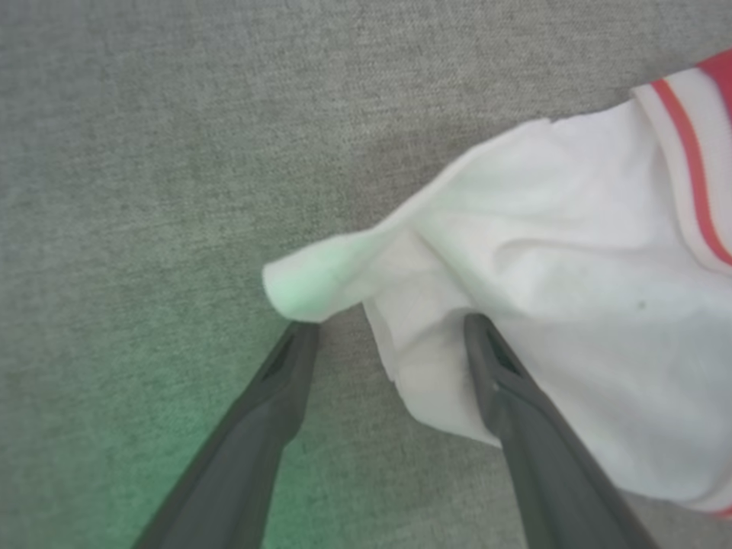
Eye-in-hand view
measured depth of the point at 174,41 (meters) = 0.098
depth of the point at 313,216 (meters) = 0.096
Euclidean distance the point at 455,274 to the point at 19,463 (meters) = 0.113
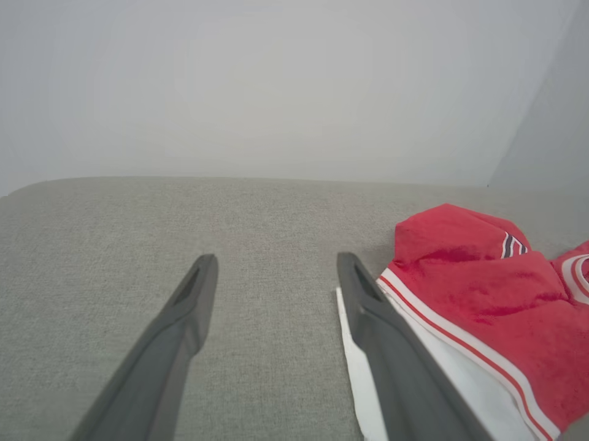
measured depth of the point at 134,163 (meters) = 0.592
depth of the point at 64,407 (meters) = 0.170
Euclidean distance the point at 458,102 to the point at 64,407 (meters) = 0.765
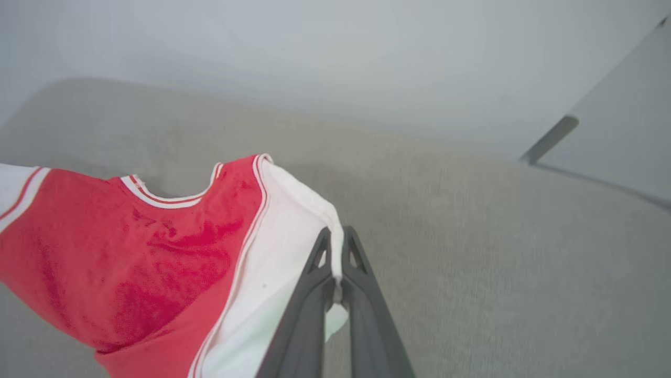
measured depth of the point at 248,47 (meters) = 0.459
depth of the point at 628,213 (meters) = 0.261
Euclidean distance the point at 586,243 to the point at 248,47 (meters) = 0.561
